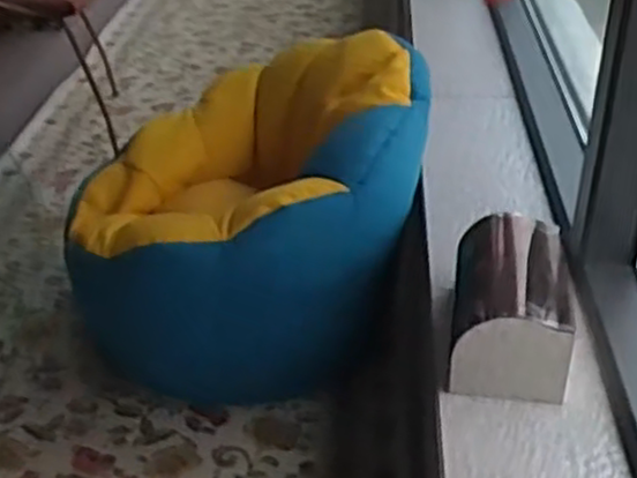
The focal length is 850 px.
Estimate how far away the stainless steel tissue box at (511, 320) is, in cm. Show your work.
Edge pixels: (521, 214), (508, 399)
Real size ≈ 21.7 cm
Size in the image = √((521 − 508)² + (399 − 214)²) = 185 px
Distance from the camera = focal length × real size / size in the image = 850 × 21.7 / 185 = 99.7 cm
